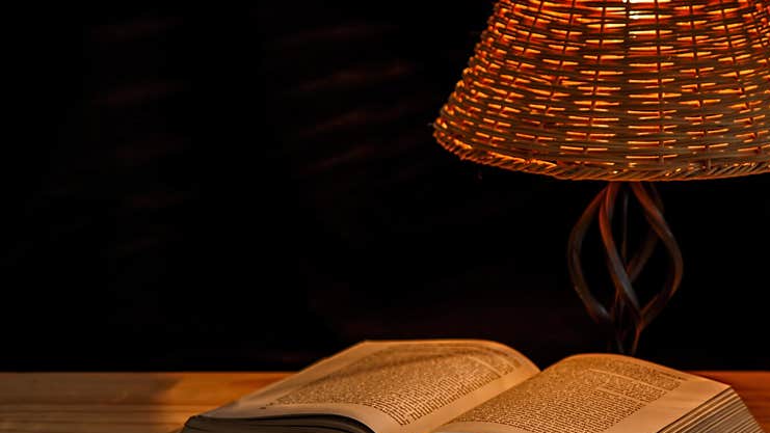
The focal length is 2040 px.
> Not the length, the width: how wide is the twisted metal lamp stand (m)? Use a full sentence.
The real width of the twisted metal lamp stand is roughly 0.08 meters.
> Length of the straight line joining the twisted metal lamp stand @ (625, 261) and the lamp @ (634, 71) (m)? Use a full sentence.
distance from the twisted metal lamp stand @ (625, 261) to the lamp @ (634, 71) is roughly 0.21 meters
